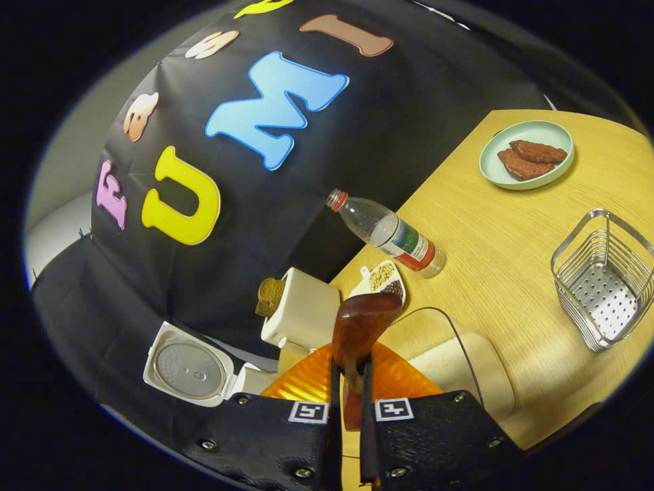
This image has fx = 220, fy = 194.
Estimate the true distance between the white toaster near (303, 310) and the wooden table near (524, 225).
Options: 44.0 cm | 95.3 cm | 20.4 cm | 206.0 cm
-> 44.0 cm
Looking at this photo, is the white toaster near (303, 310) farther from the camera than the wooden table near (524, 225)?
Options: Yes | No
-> Yes
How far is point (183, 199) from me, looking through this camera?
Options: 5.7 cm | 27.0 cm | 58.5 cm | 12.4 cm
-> 58.5 cm
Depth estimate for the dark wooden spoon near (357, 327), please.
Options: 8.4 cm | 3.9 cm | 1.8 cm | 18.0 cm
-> 8.4 cm
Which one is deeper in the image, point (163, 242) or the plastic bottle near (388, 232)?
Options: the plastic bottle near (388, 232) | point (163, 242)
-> point (163, 242)
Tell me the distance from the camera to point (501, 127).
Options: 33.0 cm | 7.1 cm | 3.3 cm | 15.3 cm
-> 33.0 cm
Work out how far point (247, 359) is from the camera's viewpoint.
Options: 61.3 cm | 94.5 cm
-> 94.5 cm
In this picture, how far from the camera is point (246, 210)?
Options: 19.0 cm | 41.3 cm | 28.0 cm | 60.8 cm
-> 60.8 cm
